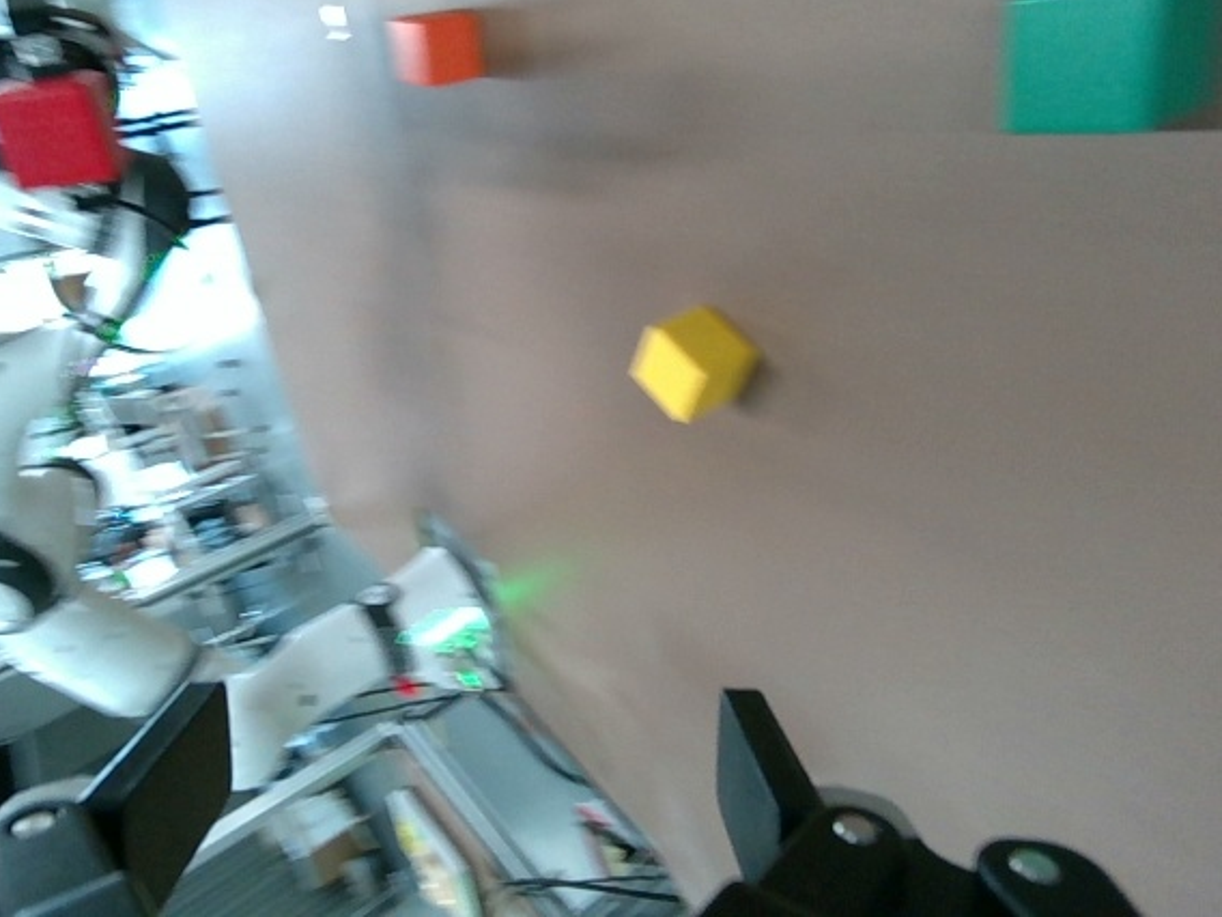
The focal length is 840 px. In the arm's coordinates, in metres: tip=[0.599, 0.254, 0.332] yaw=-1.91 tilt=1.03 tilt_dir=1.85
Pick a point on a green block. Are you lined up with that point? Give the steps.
Green block: at (1109, 54)
Where the gripper would land if it went straight down: (1179, 256)
Error right in the image ≈ -0.030 m
Error up in the image ≈ 0.077 m
Image right, in the arm's axes = (cos(yaw), sin(yaw)) = (cos(-1.91), sin(-1.91)) = (-0.333, -0.943)
Image up, in the arm's axes = (-sin(yaw), cos(yaw)) = (0.943, -0.333)
Move = error right × image right + error up × image up = -0.030 × (-0.333, -0.943) + 0.077 × (0.943, -0.333) = (0.083, 0.003) m
Target = tip + move = (0.599, 0.254) + (0.083, 0.003) = (0.682, 0.257) m
Length of the move = √(0.083² + 0.003²) = 0.083 m
Lined up (within 0.02 m)? 0.083 ≥ 0.02, so no
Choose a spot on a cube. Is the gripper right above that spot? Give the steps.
Cube: at (693, 362)
Where the gripper would land if it went straight down: (1179, 256)
Error right in the image ≈ -0.202 m
Error up in the image ≈ -0.140 m
Image right, in the arm's axes = (cos(yaw), sin(yaw)) = (cos(-1.91), sin(-1.91)) = (-0.333, -0.943)
Image up, in the arm's axes = (-sin(yaw), cos(yaw)) = (0.943, -0.333)
Move = error right × image right + error up × image up = -0.202 × (-0.333, -0.943) + (-0.140) × (0.943, -0.333) = (-0.065, 0.237) m
Target = tip + move = (0.599, 0.254) + (-0.065, 0.237) = (0.534, 0.491) m
Length of the move = √((-0.065)² + 0.237²) = 0.246 m
Lined up (within 0.02 m)? 0.246 ≥ 0.02, so no
